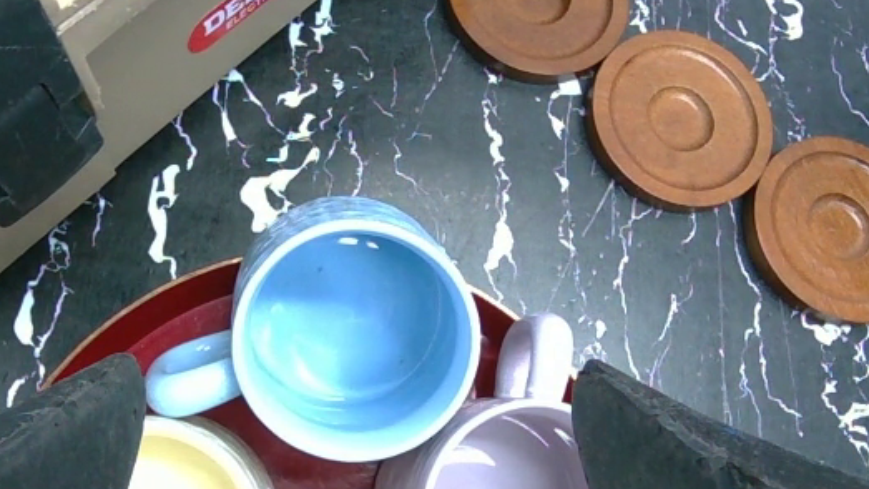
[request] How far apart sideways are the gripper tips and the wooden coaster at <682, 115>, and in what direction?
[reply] Right: 18.3 centimeters
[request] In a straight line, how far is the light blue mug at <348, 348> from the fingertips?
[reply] 17.9 centimeters
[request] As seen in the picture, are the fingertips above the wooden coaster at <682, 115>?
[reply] No
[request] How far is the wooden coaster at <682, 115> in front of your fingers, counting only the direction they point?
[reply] 25.6 centimeters
